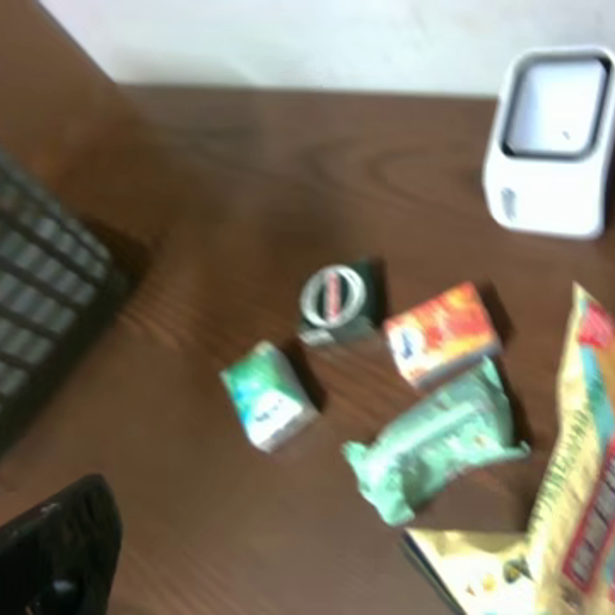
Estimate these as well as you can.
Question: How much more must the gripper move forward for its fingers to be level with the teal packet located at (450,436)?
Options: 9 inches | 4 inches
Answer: 9 inches

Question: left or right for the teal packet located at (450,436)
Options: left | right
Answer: right

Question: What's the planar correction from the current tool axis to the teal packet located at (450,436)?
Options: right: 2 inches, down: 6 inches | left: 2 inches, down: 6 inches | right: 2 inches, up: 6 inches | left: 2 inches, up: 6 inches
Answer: right: 2 inches, down: 6 inches

